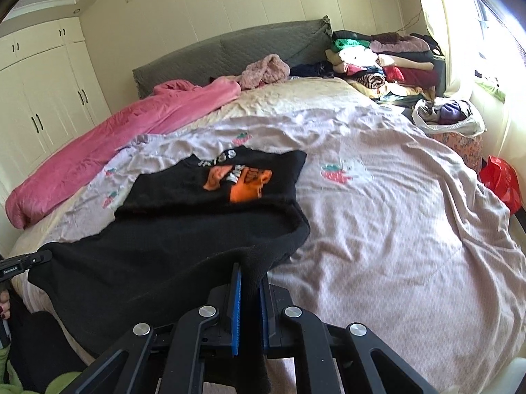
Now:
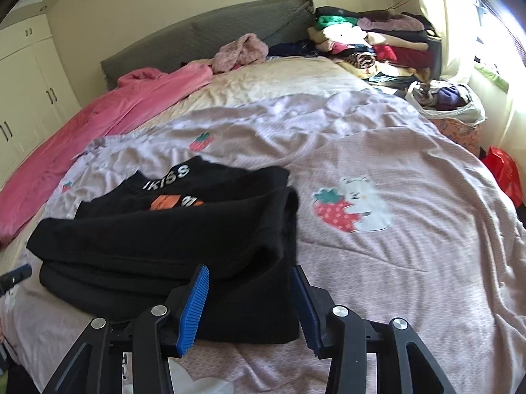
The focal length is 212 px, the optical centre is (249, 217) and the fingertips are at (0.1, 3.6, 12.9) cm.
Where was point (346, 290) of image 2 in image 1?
[341, 207]
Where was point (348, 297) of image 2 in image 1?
[343, 210]
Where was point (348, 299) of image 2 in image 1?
[343, 210]
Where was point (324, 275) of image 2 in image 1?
[328, 200]
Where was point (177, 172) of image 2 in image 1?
[227, 153]
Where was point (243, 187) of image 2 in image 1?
[277, 161]
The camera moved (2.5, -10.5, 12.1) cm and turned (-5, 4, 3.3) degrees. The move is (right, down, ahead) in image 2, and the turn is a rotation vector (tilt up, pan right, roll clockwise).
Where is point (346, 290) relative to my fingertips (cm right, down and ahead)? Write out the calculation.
Same point in image 1: (341, 207)
Lens distortion: too large to triangulate
Depth ~ 15.7 cm
Right of the camera ~ 8.2 cm
Down from the camera ~ 6.2 cm
From the fingertips = (right, down, depth) - fingertips = (8.2, 6.2, 15.7) - (0.1, 3.6, 12.9) = (8.1, 2.6, 2.8) cm
Between the fingers? no
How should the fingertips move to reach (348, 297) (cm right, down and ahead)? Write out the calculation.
Same point in image 1: (343, 210)
Lens distortion: too large to triangulate
Depth ~ 15.2 cm
Right of the camera ~ 8.2 cm
Down from the camera ~ 6.6 cm
From the fingertips = (right, down, depth) - fingertips = (8.2, 6.6, 15.2) - (0.1, 3.6, 12.9) = (8.1, 3.0, 2.3) cm
Between the fingers? no
